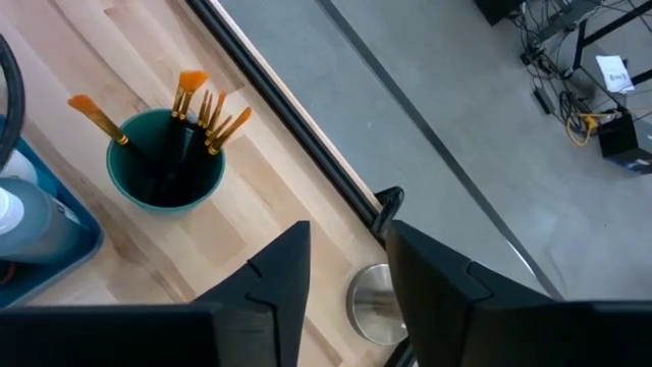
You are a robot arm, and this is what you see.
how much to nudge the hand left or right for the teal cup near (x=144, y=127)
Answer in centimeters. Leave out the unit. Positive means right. -16.0
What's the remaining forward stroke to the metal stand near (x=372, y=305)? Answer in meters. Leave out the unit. 0.236
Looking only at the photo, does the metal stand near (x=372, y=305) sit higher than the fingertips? no
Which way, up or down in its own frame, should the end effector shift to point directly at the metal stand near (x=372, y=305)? down
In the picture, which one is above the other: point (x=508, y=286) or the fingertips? the fingertips
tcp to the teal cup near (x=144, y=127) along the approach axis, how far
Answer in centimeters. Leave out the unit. 17.5
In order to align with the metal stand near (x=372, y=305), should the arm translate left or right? right
